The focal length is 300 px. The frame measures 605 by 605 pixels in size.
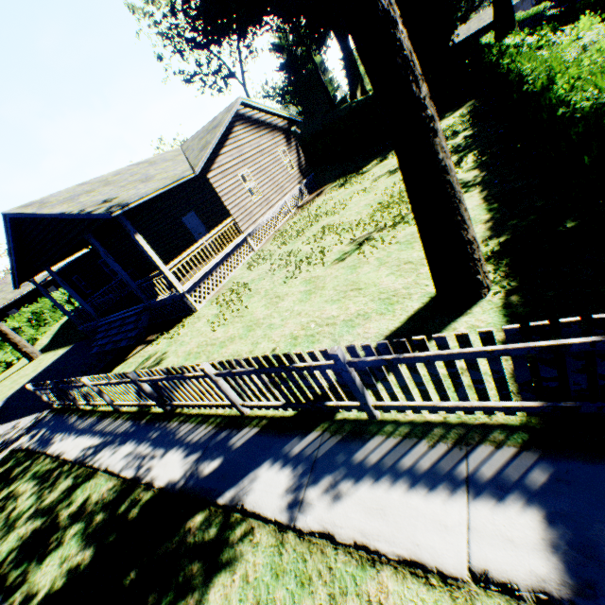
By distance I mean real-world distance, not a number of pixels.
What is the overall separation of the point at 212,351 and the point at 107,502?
393 centimetres

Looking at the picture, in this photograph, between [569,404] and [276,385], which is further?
[276,385]

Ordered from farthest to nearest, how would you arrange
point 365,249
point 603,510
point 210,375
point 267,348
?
point 365,249, point 267,348, point 210,375, point 603,510

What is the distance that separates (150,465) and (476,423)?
5.44m

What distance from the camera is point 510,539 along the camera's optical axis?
2443mm

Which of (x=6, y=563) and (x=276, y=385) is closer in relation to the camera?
(x=276, y=385)

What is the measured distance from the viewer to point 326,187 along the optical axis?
68.4ft

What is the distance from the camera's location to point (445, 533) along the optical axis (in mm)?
2674

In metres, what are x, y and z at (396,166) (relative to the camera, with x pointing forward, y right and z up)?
(15.48, 4.81, 6.94)

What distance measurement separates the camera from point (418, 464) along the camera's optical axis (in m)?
3.25

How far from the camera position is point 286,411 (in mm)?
5047

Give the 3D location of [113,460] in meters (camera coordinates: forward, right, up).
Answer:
(6.26, -3.90, -3.28)

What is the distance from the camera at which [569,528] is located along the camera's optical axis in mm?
2330

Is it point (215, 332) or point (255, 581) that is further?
point (215, 332)

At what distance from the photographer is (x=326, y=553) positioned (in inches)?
118

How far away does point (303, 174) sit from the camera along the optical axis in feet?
70.4

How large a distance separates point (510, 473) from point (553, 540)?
1.74 ft

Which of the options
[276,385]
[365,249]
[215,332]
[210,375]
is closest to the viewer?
[276,385]

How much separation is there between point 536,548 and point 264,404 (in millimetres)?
3632

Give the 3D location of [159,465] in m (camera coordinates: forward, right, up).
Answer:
(5.41, -2.56, -2.91)

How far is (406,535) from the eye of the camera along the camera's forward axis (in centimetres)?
280

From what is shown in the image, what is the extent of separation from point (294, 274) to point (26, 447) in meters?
9.78

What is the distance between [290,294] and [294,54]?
78578 millimetres
